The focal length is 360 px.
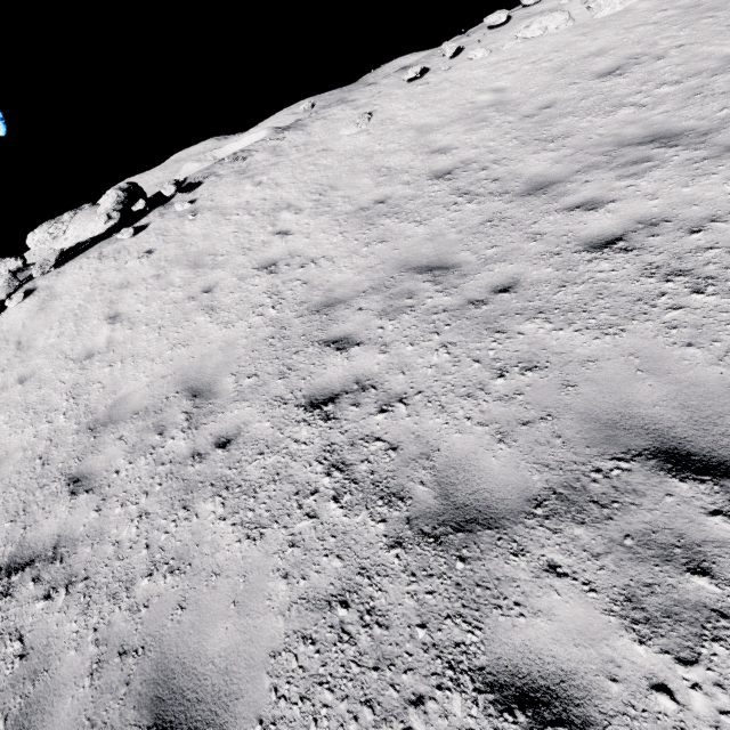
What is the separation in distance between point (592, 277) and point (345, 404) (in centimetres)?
331

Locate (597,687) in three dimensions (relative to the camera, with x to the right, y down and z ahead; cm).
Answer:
(127, 177, 200)

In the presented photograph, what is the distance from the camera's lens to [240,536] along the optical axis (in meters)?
3.62

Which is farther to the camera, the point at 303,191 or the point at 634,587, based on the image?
the point at 303,191

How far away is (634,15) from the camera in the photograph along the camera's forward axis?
8578mm

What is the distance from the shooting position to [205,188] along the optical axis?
1155 cm

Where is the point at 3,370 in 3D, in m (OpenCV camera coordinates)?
(-7.75, 0.11, 7.84)

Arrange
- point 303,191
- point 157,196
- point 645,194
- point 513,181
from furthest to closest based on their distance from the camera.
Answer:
point 157,196, point 303,191, point 513,181, point 645,194

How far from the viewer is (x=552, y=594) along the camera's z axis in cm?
237

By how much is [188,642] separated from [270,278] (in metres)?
5.80

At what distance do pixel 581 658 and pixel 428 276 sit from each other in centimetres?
468

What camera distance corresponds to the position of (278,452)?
4.21m

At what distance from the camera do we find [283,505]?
369cm

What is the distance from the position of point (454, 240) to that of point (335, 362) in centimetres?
306

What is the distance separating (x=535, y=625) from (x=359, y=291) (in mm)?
4868

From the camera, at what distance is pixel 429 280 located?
5.56 m

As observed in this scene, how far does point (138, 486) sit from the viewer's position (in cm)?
466

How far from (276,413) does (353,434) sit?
1.21m

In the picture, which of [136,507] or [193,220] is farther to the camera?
[193,220]

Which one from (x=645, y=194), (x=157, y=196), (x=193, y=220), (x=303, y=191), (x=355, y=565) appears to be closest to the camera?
(x=355, y=565)

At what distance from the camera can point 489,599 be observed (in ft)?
8.13

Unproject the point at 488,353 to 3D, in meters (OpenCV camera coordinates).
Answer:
(1.39, -0.13, 4.10)

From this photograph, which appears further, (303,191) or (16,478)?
(303,191)
